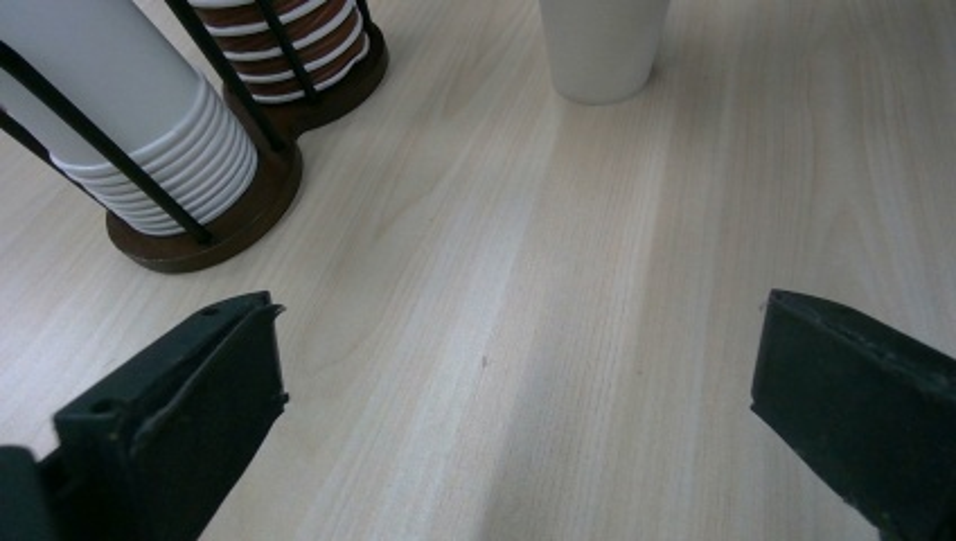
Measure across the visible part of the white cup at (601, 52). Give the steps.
Actual size ≈ 5.3 cm
Endpoints: (549, 52), (657, 52)
Apparent size = 657 - 549 = 108 px
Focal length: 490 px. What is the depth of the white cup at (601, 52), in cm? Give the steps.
Depth = focal length * actual size / apparent size = 490 * 5.3 / 108 = 24.0 cm
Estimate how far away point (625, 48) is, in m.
0.23
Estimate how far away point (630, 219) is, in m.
0.22
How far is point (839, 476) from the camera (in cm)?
6.5
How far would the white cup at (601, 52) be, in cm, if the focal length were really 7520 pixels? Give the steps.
Depth = focal length * actual size / apparent size = 7520 * 5.3 / 108 = 369.0 cm
